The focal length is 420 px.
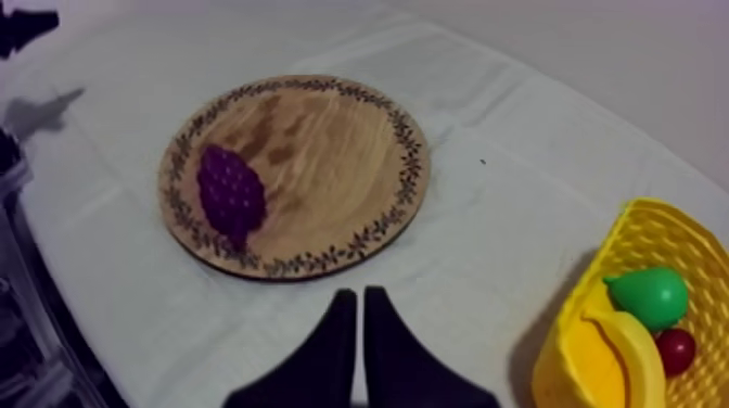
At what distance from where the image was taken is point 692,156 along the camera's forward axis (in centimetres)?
49.8

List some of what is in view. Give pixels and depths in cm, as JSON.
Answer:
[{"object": "board", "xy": [325, 142], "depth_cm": 47.5}, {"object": "small red fruit", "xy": [678, 349], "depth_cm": 30.0}, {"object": "banana", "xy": [644, 361], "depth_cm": 29.6}, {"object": "grapes", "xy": [231, 195], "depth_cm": 36.4}, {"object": "green pear", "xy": [649, 296], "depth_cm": 32.2}, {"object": "basket", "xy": [651, 221], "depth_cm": 32.9}]

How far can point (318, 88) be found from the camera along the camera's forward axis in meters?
0.528

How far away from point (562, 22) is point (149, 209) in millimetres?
604

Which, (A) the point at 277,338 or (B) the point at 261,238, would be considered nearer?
(A) the point at 277,338

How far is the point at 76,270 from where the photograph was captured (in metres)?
0.352

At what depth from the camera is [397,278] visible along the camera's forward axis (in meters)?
0.377

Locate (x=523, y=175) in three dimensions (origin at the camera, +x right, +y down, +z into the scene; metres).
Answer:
(0.168, -0.035, 0.463)

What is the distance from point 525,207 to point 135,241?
412 millimetres

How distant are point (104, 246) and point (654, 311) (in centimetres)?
54.3

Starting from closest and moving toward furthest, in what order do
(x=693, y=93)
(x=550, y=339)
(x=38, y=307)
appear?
(x=550, y=339) → (x=38, y=307) → (x=693, y=93)

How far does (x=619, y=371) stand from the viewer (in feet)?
1.044

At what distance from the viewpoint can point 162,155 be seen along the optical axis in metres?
0.451

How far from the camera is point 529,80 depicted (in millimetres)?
582

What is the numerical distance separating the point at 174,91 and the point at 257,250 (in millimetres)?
305

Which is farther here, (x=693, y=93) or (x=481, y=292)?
(x=693, y=93)

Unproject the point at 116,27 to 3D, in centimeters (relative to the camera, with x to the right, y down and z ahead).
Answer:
(-50.5, -34.7, 65.2)

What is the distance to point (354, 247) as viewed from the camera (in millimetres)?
382
